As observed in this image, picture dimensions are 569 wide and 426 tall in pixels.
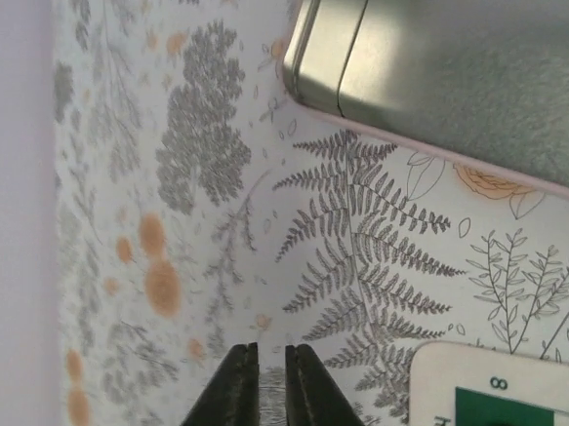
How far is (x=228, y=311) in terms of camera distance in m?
0.27

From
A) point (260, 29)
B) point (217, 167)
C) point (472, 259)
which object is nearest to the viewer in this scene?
point (472, 259)

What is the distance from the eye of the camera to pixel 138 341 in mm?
330

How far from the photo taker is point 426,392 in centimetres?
20.2

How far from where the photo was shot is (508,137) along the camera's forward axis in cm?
18.0

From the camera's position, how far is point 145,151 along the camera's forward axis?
320 millimetres

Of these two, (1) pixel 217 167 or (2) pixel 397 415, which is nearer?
(2) pixel 397 415

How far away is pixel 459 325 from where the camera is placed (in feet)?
0.64

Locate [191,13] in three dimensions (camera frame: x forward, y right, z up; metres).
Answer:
(0.288, -0.064, 0.139)

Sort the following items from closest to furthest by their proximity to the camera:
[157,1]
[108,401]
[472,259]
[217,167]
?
[472,259]
[217,167]
[157,1]
[108,401]

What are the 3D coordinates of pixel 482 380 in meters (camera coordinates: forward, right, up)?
(0.189, 0.087, -0.074)

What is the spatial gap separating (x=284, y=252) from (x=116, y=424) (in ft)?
0.77

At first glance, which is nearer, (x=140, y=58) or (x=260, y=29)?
(x=260, y=29)

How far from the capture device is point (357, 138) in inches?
8.69

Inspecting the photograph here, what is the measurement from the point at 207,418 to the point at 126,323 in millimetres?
308

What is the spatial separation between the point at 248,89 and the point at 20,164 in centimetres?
25.8

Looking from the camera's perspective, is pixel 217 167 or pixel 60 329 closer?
pixel 217 167

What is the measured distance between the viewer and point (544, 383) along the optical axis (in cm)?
17.6

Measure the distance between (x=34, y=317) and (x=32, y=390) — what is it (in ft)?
0.23

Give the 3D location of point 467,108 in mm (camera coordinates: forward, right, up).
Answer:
(189, 80, 46)

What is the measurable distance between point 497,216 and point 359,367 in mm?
102

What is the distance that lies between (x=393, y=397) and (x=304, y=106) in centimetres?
16.0

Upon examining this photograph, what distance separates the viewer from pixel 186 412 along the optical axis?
30.0 centimetres
